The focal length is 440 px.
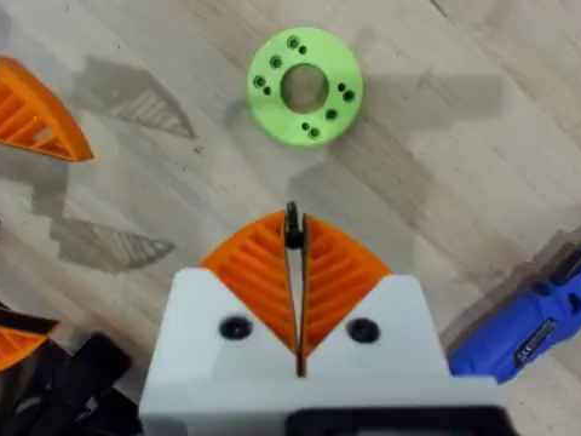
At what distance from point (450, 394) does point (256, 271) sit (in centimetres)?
7.1

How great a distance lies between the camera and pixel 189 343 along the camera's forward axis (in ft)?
0.37

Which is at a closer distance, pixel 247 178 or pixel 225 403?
pixel 225 403

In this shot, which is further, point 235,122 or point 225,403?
point 235,122

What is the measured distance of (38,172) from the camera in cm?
38.5

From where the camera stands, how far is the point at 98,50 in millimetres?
354

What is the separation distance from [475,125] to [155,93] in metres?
0.26

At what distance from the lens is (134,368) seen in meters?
0.43

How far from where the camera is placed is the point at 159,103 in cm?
36.3

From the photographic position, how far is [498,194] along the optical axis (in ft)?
1.21

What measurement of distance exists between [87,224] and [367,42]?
28.5 centimetres

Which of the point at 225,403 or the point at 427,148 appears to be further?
the point at 427,148

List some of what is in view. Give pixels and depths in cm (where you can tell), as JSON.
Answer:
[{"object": "thin dark screw", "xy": [293, 224]}, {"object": "blue screwdriver", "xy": [575, 302], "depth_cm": 35.4}, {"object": "lime-green ring", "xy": [274, 89]}]

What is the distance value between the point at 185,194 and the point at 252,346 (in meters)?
0.29

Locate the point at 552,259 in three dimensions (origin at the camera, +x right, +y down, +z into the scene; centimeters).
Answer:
(22.5, 3.6, 38.1)

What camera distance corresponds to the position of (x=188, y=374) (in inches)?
4.10

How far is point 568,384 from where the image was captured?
414 millimetres

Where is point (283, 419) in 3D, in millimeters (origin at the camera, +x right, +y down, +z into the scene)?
(-1, 42, 94)
